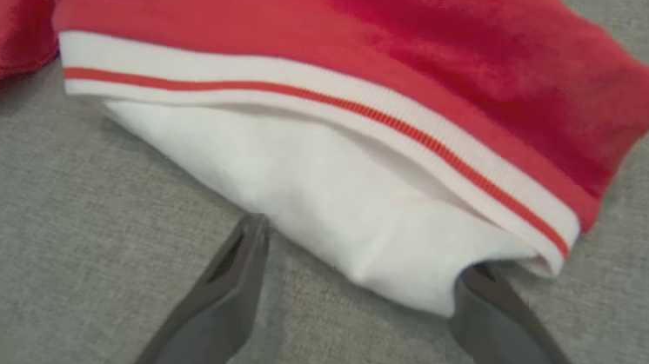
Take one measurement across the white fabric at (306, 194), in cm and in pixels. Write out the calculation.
True span ≈ 3.1 cm
Endpoints: (281, 233), (347, 132)
Apparent span = √((347 - 281)² + (233 - 132)²) = 121 px
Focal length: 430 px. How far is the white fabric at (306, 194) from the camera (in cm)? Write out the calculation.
Depth = focal length · true span / apparent span = 430 · 3.1 / 121 = 11.0 cm
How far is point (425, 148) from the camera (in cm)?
10.0
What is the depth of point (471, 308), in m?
0.08
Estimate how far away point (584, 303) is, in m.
0.09
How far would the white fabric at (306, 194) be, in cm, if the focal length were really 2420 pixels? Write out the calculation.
Depth = focal length · true span / apparent span = 2420 · 3.1 / 121 = 62.0 cm
